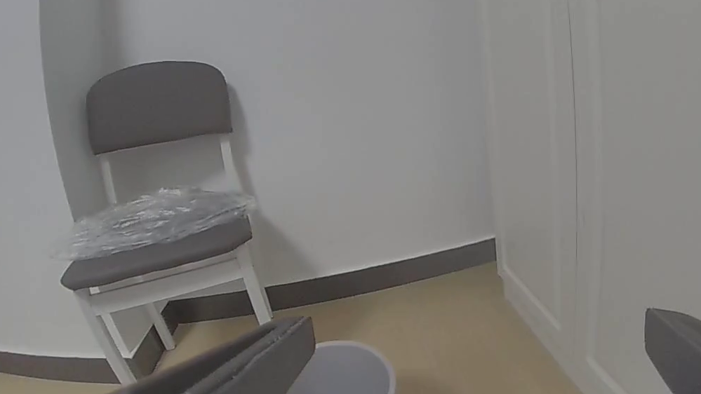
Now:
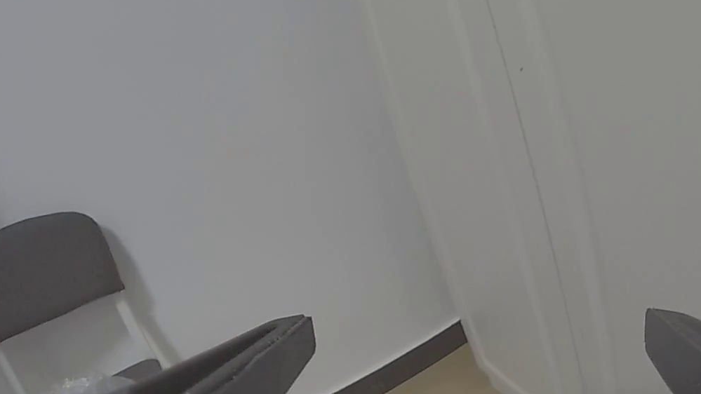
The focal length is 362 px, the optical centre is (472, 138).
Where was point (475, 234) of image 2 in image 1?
[525, 135]
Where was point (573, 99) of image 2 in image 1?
[606, 19]
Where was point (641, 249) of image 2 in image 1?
[634, 132]
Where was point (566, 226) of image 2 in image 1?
[589, 118]
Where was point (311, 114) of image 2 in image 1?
[415, 30]
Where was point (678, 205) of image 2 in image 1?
[659, 95]
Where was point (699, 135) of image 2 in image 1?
[674, 43]
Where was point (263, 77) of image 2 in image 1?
out of view
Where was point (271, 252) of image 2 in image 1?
[358, 133]
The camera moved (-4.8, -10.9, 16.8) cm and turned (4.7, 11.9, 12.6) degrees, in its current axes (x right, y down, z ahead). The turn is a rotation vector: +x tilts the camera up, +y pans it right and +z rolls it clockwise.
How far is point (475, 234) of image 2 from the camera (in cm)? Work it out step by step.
Same point in image 1: (525, 135)
Lens distortion: small
Corrected for the turn = (525, 135) rotated by (-4.7, -11.9, -12.6) degrees = (451, 161)
Parallax in y = 161 - 234 = -73 px
Pixels from centre = 161 - 138 = 23 px
Depth = (focal length * move down - pixels from centre * move ahead) / parallax = (362 * (-10.9) - 23 * 16.8) / (-73) = (-3945.8 - 386.4) / (-73) = -4332.2 / (-73) = 59.3 cm
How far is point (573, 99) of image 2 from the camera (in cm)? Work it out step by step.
Same point in image 1: (606, 19)
Lens distortion: too large to triangulate
Depth: about 33.0 cm
